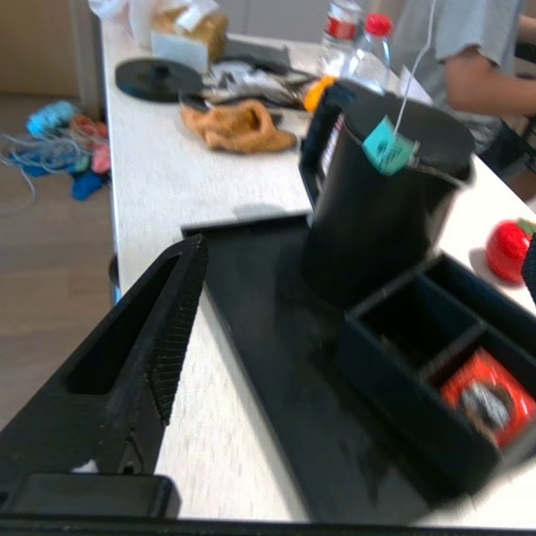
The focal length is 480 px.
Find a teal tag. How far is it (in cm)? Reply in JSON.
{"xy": [388, 146], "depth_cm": 37.0}
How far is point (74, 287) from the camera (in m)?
1.518
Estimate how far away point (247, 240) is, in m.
0.553
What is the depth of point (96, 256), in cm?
163.7
